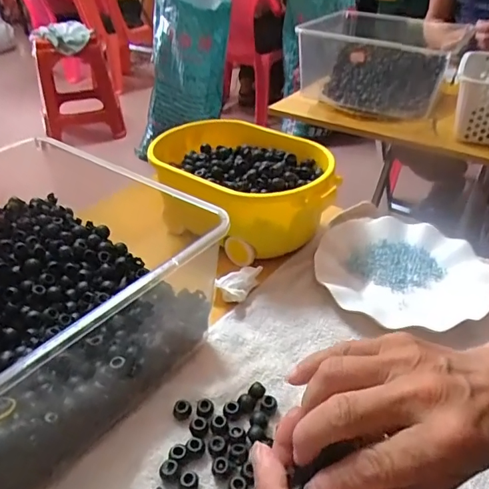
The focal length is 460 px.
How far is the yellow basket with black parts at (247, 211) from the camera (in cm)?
59.0
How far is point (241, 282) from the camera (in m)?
0.496
